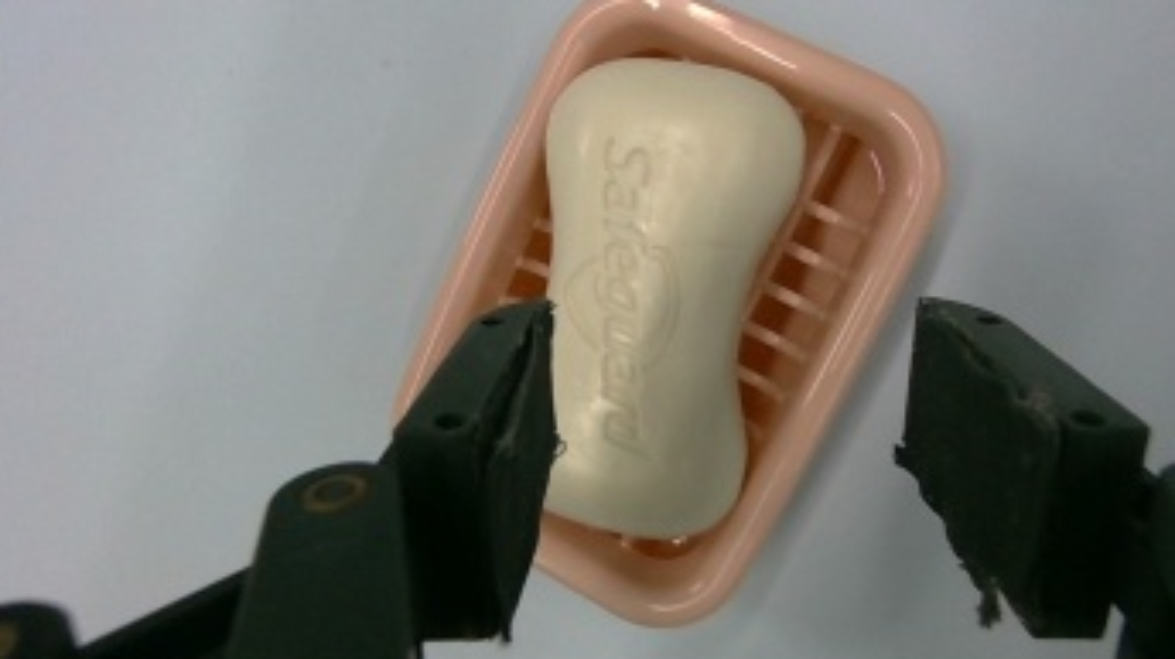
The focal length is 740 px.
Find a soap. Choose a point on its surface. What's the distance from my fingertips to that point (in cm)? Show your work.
Where the fingertips would meet: at (736, 350), depth ≈ 11.4 cm
Soap: at (667, 291), depth ≈ 13.8 cm
Forward = object depth - fingertip depth = 13.8 - 11.4 = 2.4 cm
Right of the fingertips ≈ -1.1 cm
Down from the fingertips ≈ -0.9 cm
Distance = sqrt(forward^2 + right^2 + down^2) = sqrt(2.4^2 + (-1.1)^2 + (-0.9)^2) = 2.8 cm
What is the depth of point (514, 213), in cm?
16.2
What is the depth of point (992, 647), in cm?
17.2
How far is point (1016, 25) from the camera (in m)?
0.166
